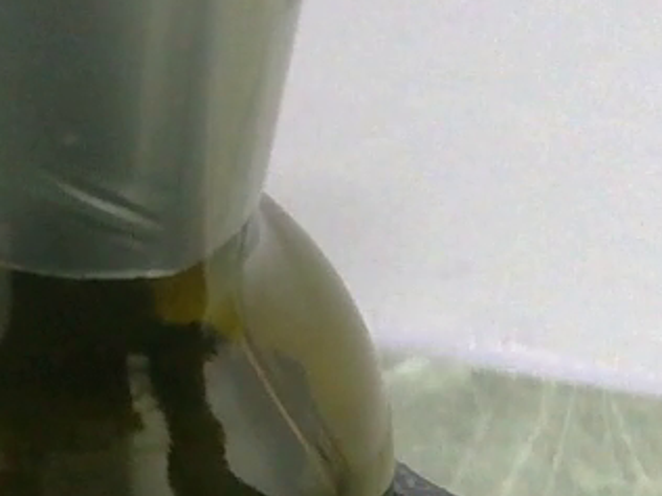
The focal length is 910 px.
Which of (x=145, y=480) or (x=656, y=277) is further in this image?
(x=656, y=277)

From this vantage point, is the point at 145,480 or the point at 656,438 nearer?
the point at 145,480

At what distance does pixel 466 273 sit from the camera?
0.351m

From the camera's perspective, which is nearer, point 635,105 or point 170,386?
point 170,386

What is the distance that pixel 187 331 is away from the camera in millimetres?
74

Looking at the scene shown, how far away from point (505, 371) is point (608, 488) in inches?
2.20

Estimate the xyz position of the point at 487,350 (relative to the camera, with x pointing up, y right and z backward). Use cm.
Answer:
(-4.1, 5.8, -37.6)

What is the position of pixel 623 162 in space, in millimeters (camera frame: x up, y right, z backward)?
(26, 88, -315)

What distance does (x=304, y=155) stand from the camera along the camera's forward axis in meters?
0.315

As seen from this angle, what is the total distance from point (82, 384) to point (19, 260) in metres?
0.011

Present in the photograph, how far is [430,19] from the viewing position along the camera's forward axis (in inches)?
11.05

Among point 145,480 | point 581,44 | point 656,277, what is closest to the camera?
point 145,480

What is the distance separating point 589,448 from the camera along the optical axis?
0.360 meters

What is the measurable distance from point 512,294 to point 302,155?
0.098 metres

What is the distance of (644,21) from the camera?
28.1 centimetres

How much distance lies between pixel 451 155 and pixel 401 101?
0.027 meters

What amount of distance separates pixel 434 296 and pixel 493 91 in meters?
0.090

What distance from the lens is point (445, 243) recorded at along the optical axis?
34.0 centimetres

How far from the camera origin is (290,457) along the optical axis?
8.4 centimetres

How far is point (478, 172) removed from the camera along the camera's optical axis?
31.9 centimetres

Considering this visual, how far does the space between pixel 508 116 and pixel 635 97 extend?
3.5 centimetres

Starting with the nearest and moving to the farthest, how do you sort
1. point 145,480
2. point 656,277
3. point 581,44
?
1. point 145,480
2. point 581,44
3. point 656,277

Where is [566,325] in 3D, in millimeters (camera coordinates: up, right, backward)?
(-30, 85, -367)
